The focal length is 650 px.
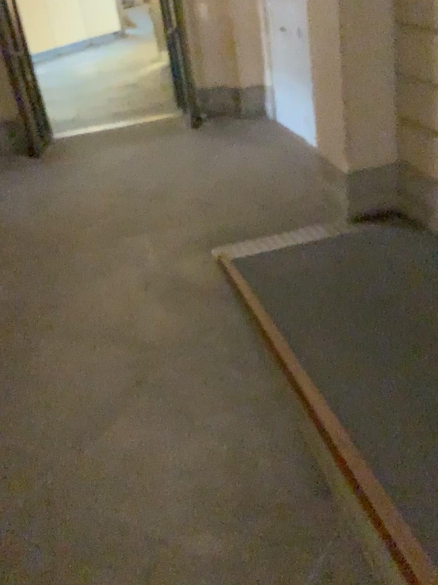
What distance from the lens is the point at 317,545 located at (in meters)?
2.10

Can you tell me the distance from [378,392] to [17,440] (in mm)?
1524

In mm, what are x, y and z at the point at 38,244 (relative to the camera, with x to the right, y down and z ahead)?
(-1309, -347, 4740)

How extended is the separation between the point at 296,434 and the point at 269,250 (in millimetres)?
1672

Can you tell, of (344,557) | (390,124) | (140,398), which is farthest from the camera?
(390,124)

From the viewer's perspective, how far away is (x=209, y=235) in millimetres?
4441

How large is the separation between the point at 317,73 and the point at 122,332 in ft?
6.64

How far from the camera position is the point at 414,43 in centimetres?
357

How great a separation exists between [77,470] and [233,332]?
1077mm

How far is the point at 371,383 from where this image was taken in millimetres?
2483

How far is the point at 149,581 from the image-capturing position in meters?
2.10

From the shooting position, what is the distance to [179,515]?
2.31 m

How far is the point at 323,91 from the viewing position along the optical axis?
4036 millimetres

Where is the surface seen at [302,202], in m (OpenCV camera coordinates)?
(0.61, -0.66, 4.70)

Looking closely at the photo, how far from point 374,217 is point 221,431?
220 cm

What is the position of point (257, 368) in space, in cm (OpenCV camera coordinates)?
(18, 35, 301)

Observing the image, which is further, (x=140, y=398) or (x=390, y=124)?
(x=390, y=124)

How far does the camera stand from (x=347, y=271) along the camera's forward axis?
3531 millimetres

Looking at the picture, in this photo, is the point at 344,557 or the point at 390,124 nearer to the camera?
the point at 344,557

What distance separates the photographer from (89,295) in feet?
12.8

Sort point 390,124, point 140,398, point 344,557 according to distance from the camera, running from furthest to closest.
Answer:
point 390,124 > point 140,398 > point 344,557

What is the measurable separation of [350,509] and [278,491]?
0.97 ft
